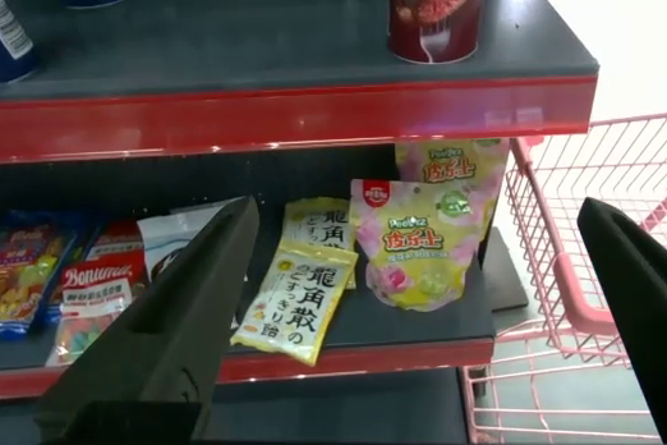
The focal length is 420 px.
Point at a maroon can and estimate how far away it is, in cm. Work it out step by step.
Location: (432, 19)
Edge pixels: (390, 29), (478, 29)
Apparent size = 478 - 390 = 88 px
Physical size: about 6.0 cm
Distance = focal length * physical size / apparent size = 420 * 6.0 / 88 = 28.6 cm
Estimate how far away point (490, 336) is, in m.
0.616
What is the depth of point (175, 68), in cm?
29.7
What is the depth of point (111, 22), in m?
0.364
